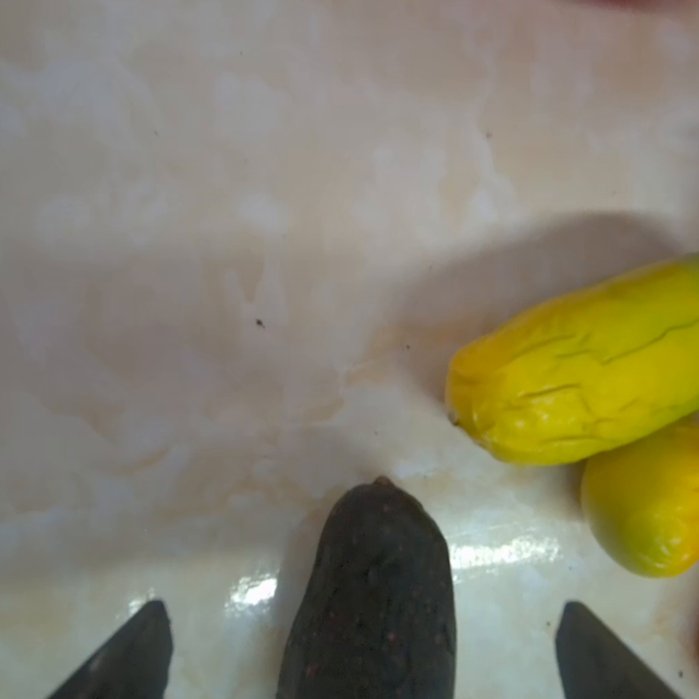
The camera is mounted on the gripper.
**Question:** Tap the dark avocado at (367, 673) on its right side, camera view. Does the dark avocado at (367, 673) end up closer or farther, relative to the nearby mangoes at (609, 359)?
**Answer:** Farther

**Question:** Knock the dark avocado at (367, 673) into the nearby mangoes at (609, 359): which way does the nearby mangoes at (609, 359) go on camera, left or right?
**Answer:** Right

